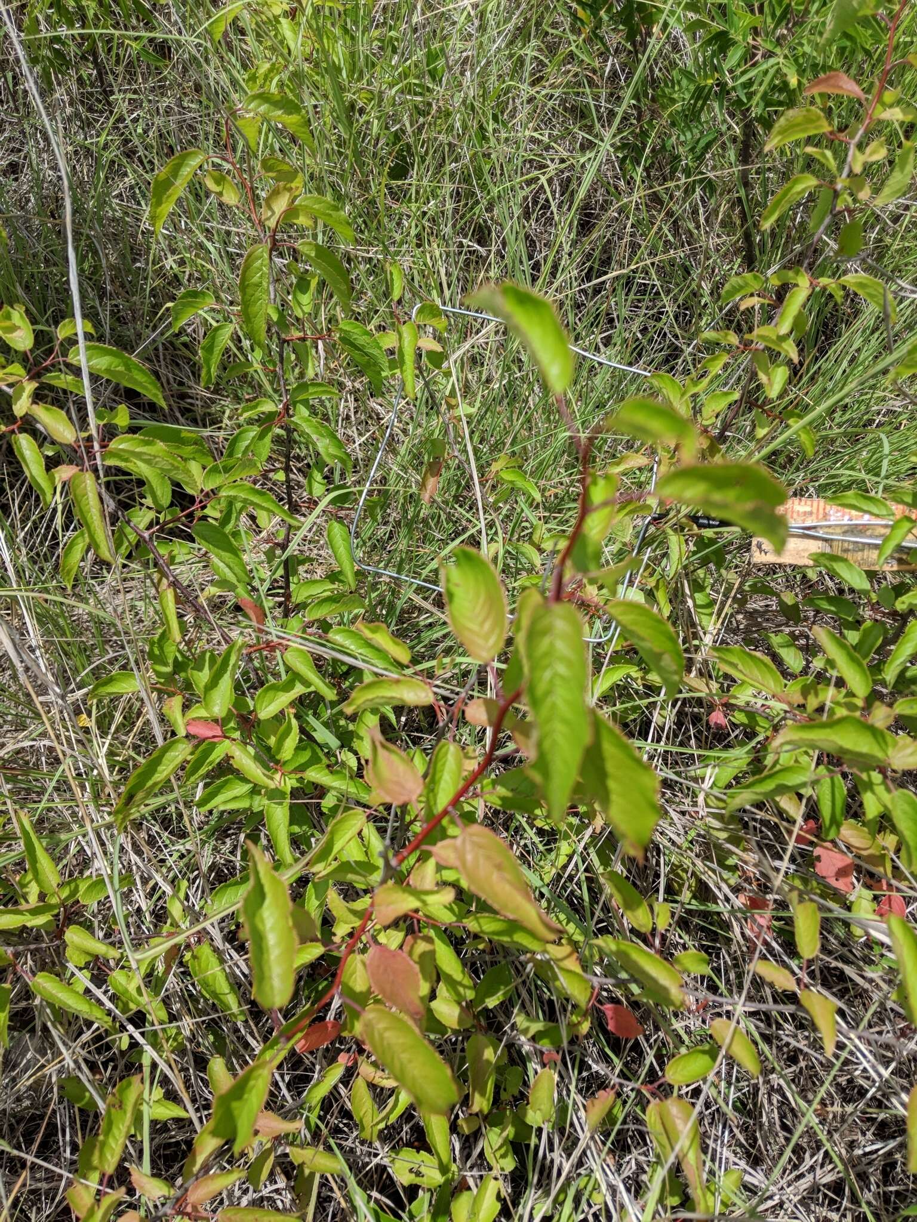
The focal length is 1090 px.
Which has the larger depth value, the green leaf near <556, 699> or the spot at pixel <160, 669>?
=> Between the green leaf near <556, 699> and the spot at pixel <160, 669>, the object deeper in the scene is the spot at pixel <160, 669>.
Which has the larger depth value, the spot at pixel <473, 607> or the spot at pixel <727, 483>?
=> Between the spot at pixel <473, 607> and the spot at pixel <727, 483>, the object deeper in the scene is the spot at pixel <473, 607>.
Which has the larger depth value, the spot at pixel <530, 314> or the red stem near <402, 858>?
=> Between the spot at pixel <530, 314> and the red stem near <402, 858>, the object deeper in the scene is the red stem near <402, 858>.
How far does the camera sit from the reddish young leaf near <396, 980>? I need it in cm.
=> Relative to the camera, the reddish young leaf near <396, 980> sits at a depth of 44.8cm.
